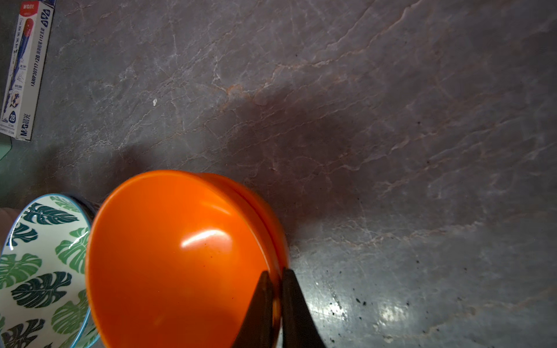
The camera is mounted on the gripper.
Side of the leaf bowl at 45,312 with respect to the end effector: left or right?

left

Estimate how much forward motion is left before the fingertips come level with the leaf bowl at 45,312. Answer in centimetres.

3.9 centimetres

